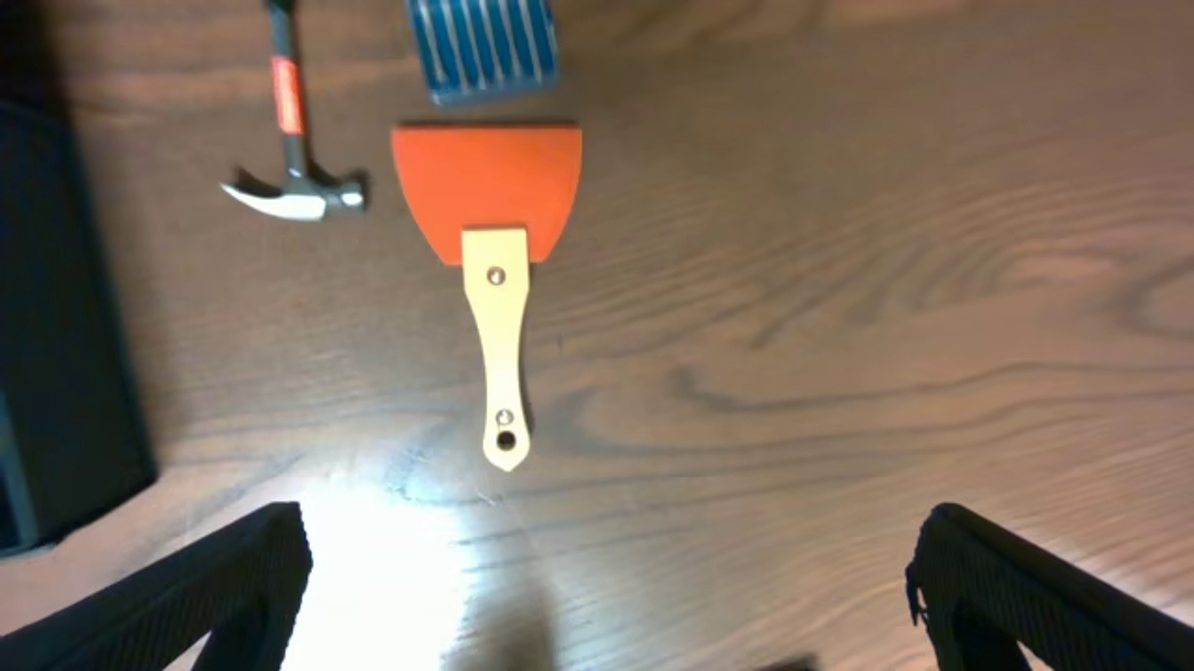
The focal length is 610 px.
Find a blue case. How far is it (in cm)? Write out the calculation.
Location: (487, 38)
Edge pixels: (420, 52), (556, 52)
Size in pixels = 556 − 420 = 136 px
Real size ≈ 7.0 cm
Distance from the camera = focal length × real size ÷ size in pixels = 610 × 7.0 ÷ 136 = 31.4 cm
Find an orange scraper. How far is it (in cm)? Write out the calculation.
Location: (487, 176)
Edge pixels: (486, 127), (486, 455)
Size in pixels = 455 − 127 = 328 px
Real size ≈ 17.2 cm
Distance from the camera = focal length × real size ÷ size in pixels = 610 × 17.2 ÷ 328 = 32.0 cm
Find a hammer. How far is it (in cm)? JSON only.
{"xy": [308, 194], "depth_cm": 30.0}
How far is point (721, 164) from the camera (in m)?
0.35
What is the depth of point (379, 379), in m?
0.32
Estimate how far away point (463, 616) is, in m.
0.34
